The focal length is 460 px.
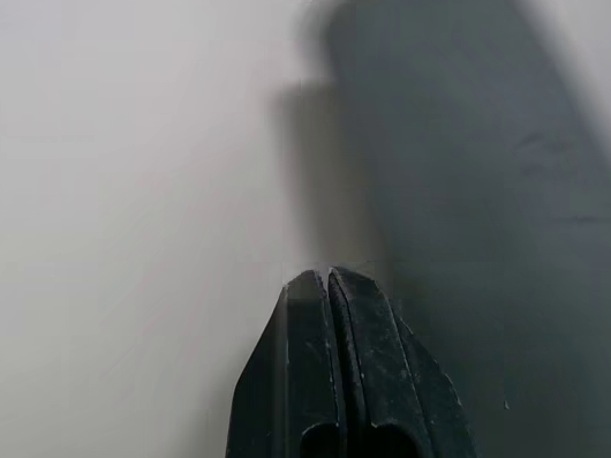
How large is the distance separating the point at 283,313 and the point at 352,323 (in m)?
0.01

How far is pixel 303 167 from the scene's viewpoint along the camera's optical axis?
13.5cm

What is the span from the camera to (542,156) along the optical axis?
0.11 meters

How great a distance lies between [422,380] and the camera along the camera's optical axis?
6.4 centimetres

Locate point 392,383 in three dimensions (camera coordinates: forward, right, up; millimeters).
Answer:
(63, 12, -21)

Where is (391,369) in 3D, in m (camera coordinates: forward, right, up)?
(0.064, 0.012, -0.020)

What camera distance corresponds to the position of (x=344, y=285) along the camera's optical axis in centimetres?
7.9

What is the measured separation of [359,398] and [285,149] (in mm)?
92

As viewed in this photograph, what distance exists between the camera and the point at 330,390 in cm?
6.2

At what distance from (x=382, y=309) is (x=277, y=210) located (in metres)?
0.06

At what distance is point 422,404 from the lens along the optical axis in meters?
0.06

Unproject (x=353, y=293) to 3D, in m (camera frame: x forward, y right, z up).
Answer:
(0.077, 0.008, -0.011)

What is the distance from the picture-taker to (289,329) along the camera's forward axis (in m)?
0.07

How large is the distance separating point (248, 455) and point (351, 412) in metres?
0.02

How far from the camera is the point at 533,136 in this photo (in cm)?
11.4

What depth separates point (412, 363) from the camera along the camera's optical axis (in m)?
0.07

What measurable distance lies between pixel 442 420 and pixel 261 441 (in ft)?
0.08
